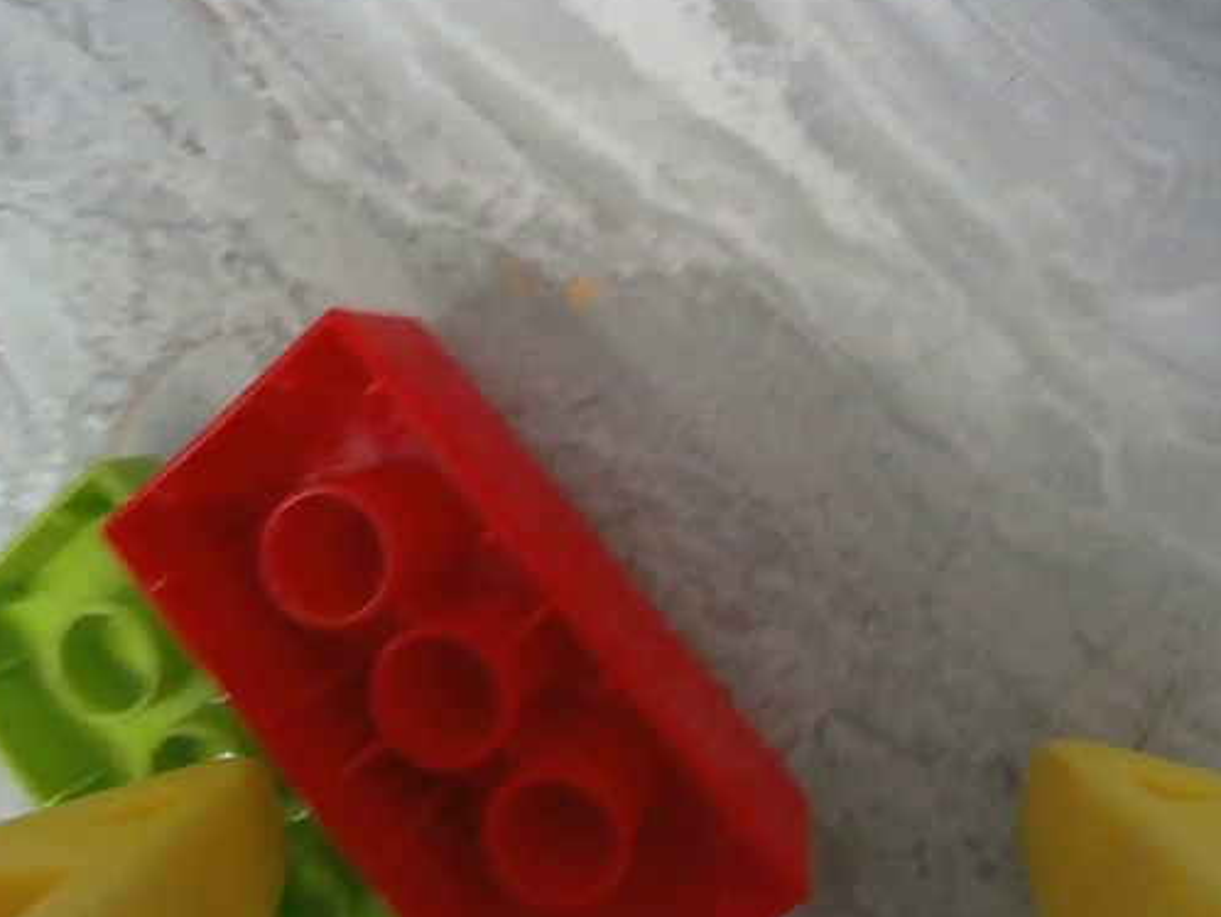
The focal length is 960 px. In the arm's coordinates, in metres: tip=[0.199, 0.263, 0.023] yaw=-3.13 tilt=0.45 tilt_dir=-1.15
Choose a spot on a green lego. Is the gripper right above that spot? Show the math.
Green lego: pixel (38, 668)
Where the gripper would land: (651, 797)
Offset right in the image ≈ -0.070 m
Offset up in the image ≈ 0.010 m
Image right, in the arm's axes = (cos(yaw), sin(yaw)) = (cos(-3.13), sin(-3.13)) = (-1.000, -0.012)
Image up, in the arm's axes = (-sin(yaw), cos(yaw)) = (0.012, -1.000)
Move = offset right * image right + offset up * image up = -0.070 * (-1.000, -0.012) + 0.010 * (0.012, -1.000) = (0.070, -0.009) m
Goal = tip + move = (0.199, 0.263) + (0.070, -0.009) = (0.269, 0.254) m
Length of the move = sqrt(0.070^2 + (-0.009)^2) = 0.071 m
Lined up (within 0.02 m)? 0.071 >= 0.02, so no
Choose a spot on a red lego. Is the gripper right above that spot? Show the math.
Red lego: pixel (467, 655)
Where the gripper would land: (651, 797)
Offset right in the image ≈ -0.016 m
Offset up in the image ≈ 0.015 m
Image right, in the arm's axes = (cos(yaw), sin(yaw)) = (cos(-3.13), sin(-3.13)) = (-1.000, -0.012)
Image up, in the arm's axes = (-sin(yaw), cos(yaw)) = (0.012, -1.000)
Move = offset right * image right + offset up * image up = -0.016 * (-1.000, -0.012) + 0.015 * (0.012, -1.000) = (0.016, -0.015) m
Goal = tip + move = (0.199, 0.263) + (0.016, -0.015) = (0.215, 0.248) m
Length of the move = sqrt(0.016^2 + (-0.015)^2) = 0.022 m
Lined up (within 0.02 m)? 0.022 >= 0.02, so no
